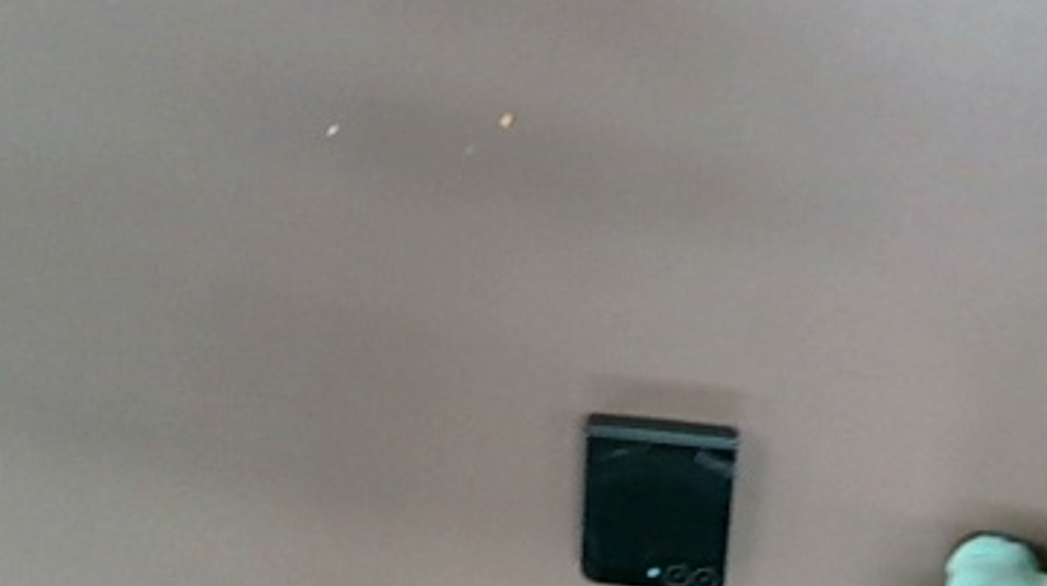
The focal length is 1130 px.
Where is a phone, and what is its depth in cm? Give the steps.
Pixel: (657, 505)
Edges: (583, 497), (731, 512)
Apparent size = sqrt((731 - 583)**2 + (512 - 497)**2) = 149 px
Actual size ~ 7.1 cm
Depth = focal length * actual size / apparent size = 1130 * 7.1 / 149 = 53.8 cm
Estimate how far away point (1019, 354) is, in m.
0.51
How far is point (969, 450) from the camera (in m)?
0.52
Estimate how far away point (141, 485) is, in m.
0.57
